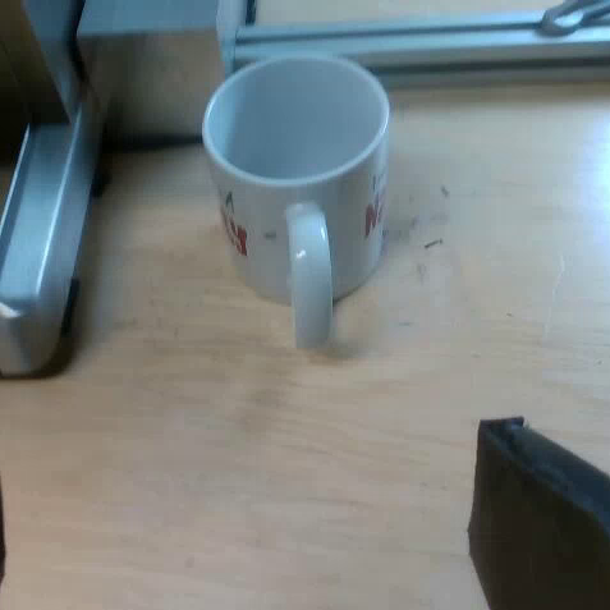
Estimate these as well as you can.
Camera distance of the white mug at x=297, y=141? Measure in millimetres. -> Approximately 402 mm.
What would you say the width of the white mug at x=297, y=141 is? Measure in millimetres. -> It's about 78 mm across.
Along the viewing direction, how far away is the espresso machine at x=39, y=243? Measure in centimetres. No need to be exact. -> Close to 38 cm.
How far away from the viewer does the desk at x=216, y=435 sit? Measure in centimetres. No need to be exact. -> I'd say 37 cm.
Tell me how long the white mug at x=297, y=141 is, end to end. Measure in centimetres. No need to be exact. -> I'd put the white mug at x=297, y=141 at 12 cm.
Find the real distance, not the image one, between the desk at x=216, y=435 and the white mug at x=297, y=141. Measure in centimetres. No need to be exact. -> Approximately 16 cm.
